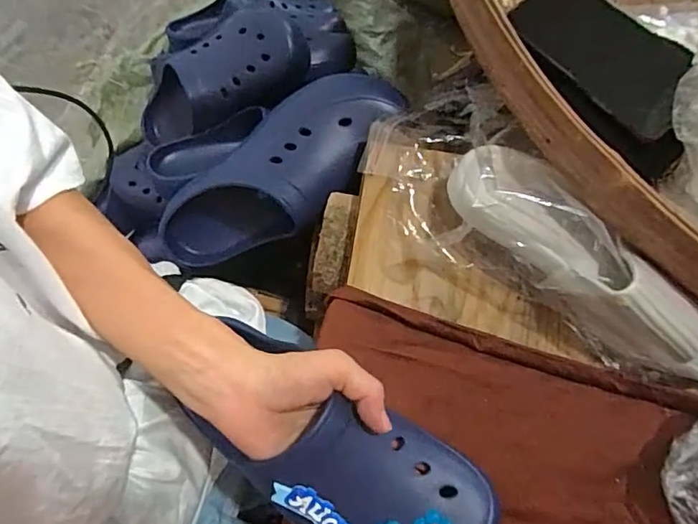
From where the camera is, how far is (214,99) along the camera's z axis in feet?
2.094

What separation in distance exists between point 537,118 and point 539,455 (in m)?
0.263

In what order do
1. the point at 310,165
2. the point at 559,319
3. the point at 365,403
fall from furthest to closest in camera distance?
the point at 310,165
the point at 559,319
the point at 365,403

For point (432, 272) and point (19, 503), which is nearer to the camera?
point (19, 503)

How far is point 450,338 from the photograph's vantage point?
0.439m

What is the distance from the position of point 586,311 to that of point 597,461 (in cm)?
11.8

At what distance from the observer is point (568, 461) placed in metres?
0.416

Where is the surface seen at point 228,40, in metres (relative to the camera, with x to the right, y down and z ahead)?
(-0.146, -0.269, 0.640)

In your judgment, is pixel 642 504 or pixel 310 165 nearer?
pixel 642 504

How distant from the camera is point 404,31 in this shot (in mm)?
1093

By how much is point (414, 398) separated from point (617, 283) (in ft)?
0.570

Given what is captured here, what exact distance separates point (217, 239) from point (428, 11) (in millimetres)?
1037

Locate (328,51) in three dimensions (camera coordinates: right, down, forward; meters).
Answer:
(-0.028, -0.296, 0.740)

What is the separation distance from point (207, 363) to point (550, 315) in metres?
0.291

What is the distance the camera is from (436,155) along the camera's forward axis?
1.642ft

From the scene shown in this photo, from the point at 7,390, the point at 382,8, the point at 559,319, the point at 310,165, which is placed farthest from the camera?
the point at 382,8

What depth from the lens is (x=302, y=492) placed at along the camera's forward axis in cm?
33.6

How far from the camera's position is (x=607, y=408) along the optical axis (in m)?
0.429

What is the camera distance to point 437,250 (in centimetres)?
46.1

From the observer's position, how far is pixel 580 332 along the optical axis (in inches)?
17.84

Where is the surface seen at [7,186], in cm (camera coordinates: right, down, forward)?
(-19.9, -4.4, 30.8)

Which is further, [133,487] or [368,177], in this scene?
[368,177]
